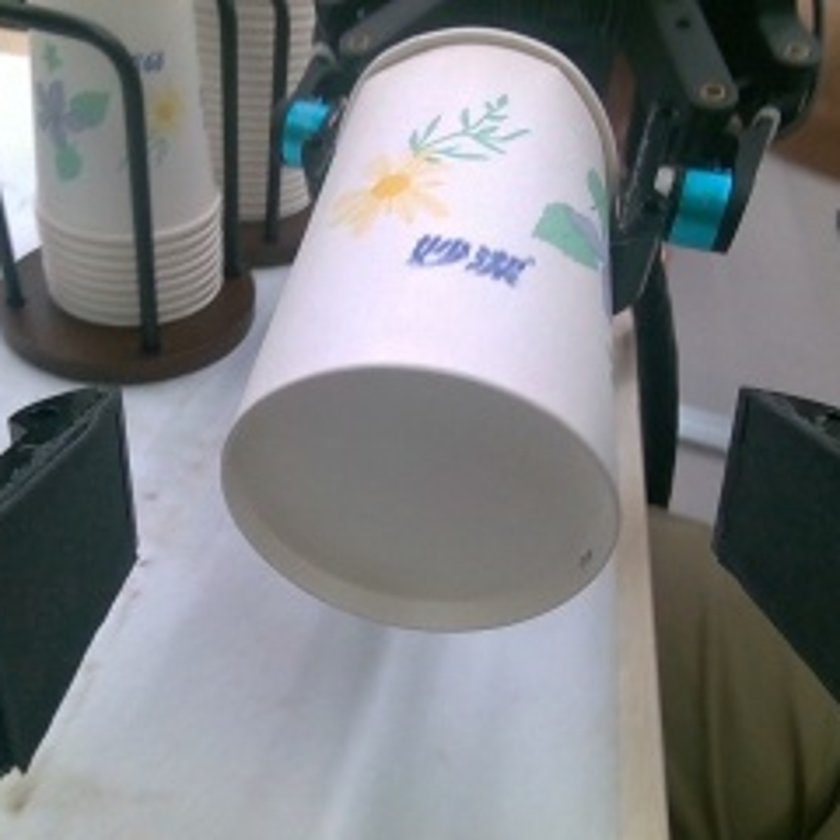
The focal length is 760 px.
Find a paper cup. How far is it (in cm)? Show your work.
Pixel: (421, 495)
Edge pixels: (269, 331), (609, 327)
Span in pixels = √((609 - 269)² + (331 - 327)²) = 340 px
Physical span ≈ 5.1 cm
Depth = focal length × physical span / span in pixels = 760 × 5.1 / 340 = 11.4 cm
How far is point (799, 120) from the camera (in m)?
0.17
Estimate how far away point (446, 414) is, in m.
0.10
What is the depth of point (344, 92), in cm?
18.1
